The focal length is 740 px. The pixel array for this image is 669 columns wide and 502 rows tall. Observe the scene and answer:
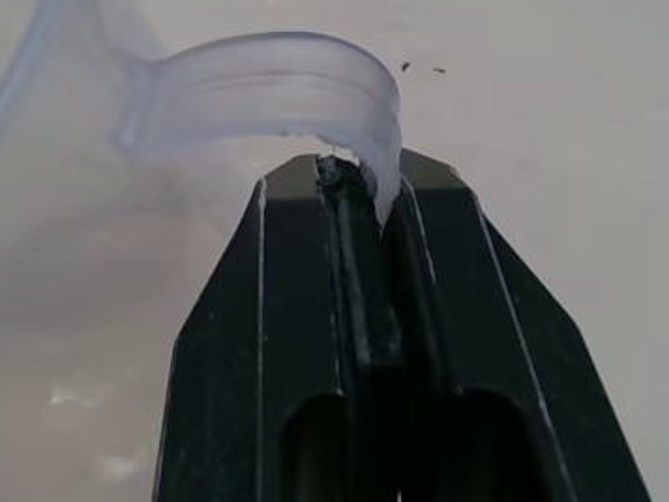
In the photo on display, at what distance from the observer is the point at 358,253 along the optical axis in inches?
2.73

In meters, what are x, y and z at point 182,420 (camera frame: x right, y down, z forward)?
(-0.012, 0.014, 0.060)

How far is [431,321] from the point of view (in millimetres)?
63

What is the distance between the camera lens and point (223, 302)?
0.213 ft

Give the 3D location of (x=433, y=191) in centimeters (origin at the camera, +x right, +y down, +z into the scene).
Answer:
(1.0, -0.6, 7.4)

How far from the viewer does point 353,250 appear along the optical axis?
0.228 ft

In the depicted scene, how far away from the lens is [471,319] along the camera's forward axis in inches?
2.49

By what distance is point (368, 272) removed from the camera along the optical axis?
6.8 centimetres

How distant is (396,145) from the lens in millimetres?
79

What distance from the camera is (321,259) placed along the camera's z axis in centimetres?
6.7

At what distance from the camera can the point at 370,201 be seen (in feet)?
0.25
